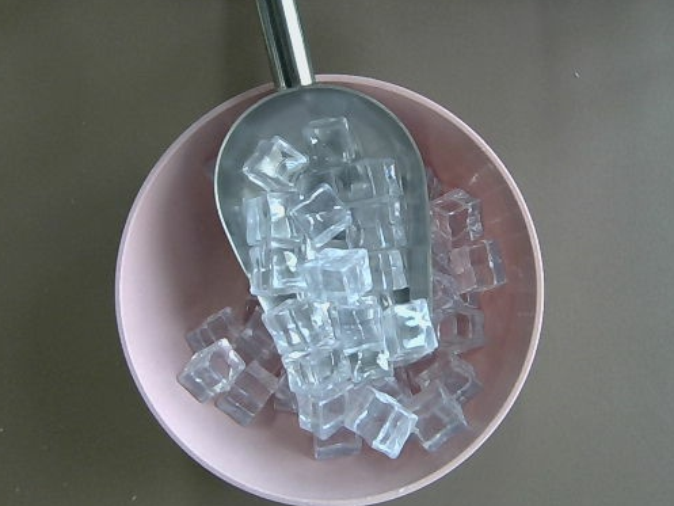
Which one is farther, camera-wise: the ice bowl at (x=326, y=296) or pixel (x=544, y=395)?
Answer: The farther one is pixel (x=544, y=395).
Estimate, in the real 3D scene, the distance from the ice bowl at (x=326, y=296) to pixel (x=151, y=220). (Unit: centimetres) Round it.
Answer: My estimate is 10 centimetres.
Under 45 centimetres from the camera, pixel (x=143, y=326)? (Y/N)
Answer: Y
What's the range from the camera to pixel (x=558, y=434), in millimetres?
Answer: It's roughly 366 millimetres from the lens.
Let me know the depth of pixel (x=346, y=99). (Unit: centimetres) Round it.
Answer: Close to 29 centimetres.
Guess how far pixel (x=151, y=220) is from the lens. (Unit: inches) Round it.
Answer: The depth is 12 inches.
